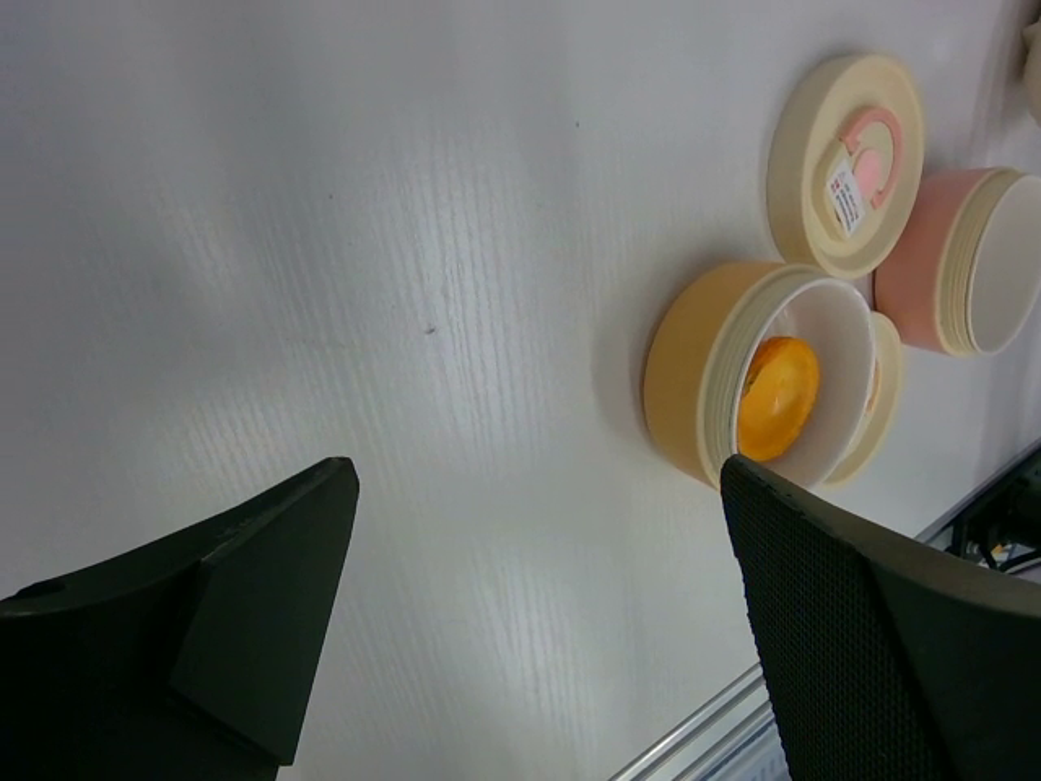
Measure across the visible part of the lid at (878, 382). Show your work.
Physical span ≈ 10.0 cm
Edge pixels: (851, 477), (894, 327)
Apparent span = √((894 - 851)² + (477 - 327)²) = 156 px
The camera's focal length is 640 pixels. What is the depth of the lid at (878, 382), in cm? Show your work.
Distance = focal length × physical span / apparent span = 640 × 10.0 / 156 = 41.0 cm
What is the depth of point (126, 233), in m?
0.176
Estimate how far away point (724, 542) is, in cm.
38.2
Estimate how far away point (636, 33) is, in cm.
25.5
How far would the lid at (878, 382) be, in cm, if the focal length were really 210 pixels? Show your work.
Distance = focal length × physical span / apparent span = 210 × 10.0 / 156 = 13.5 cm
